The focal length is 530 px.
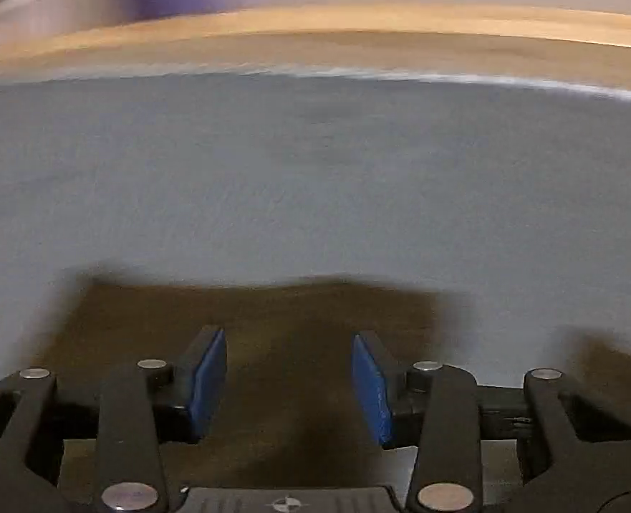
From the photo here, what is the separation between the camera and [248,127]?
437mm

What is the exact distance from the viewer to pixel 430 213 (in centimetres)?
29.9

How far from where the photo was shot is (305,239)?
1.016ft

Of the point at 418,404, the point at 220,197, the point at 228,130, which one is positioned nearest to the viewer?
the point at 418,404

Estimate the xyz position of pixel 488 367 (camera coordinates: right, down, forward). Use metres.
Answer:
(0.073, 0.048, 0.217)

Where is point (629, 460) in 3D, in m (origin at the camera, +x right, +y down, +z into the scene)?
(0.043, 0.029, 0.061)

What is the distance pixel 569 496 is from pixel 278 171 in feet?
1.093

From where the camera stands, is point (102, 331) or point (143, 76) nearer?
point (102, 331)

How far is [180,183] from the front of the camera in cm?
39.5

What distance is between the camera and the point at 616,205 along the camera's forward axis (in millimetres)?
263

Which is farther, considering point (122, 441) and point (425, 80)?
point (425, 80)

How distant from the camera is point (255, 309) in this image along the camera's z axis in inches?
10.97

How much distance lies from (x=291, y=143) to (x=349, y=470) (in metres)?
0.272

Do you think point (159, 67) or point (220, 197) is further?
point (159, 67)

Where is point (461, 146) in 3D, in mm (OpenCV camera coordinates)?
(97, -71, 339)

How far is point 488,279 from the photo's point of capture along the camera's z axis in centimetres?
25.3

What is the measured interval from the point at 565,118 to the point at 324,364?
0.245 meters

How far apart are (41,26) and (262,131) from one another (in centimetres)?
92.6

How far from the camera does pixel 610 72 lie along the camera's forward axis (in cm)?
34.5

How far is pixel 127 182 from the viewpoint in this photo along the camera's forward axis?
42.1 centimetres

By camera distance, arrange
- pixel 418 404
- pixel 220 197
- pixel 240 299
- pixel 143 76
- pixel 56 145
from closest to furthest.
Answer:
pixel 418 404 → pixel 240 299 → pixel 220 197 → pixel 56 145 → pixel 143 76

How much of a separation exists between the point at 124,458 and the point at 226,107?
17.66 inches

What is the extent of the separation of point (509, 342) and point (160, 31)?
1.967ft
